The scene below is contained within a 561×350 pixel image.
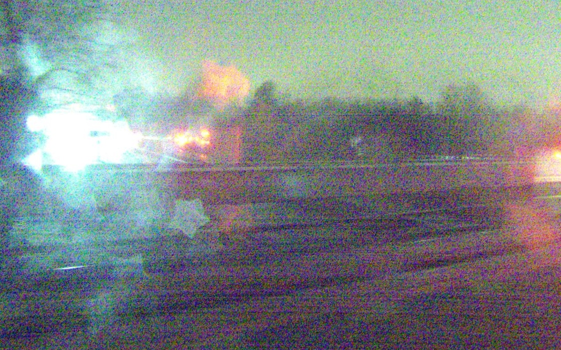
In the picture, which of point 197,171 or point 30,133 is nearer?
point 197,171

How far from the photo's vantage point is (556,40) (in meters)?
4.22

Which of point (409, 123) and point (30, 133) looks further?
point (409, 123)

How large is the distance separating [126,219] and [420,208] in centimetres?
209

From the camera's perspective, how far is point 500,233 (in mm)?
4405

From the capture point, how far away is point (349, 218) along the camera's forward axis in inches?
132

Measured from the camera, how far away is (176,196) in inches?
106

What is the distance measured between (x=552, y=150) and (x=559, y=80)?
0.55m

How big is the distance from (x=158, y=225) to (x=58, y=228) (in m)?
0.48

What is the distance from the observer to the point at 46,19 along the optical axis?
65.5 ft

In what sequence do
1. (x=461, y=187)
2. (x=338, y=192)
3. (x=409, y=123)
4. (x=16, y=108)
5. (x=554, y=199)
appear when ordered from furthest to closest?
(x=409, y=123) > (x=16, y=108) > (x=554, y=199) > (x=461, y=187) > (x=338, y=192)

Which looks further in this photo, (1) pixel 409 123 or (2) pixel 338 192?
(1) pixel 409 123

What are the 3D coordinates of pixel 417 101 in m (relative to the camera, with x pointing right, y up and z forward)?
(16.75, 8.63, 63.08)

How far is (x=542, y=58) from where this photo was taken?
421 cm

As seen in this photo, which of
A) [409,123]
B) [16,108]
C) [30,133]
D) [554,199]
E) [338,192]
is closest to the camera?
[338,192]

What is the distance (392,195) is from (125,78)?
2210 centimetres

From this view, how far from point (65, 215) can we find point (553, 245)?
3.79 meters

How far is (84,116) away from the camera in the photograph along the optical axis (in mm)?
23270

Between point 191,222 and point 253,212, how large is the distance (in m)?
0.40

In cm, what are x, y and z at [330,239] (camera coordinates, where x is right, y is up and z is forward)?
(45, -56, 469)

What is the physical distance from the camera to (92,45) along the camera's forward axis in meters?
18.5

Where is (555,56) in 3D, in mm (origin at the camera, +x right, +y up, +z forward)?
(2264, 937, 4248)

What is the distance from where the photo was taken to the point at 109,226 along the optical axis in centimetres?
250
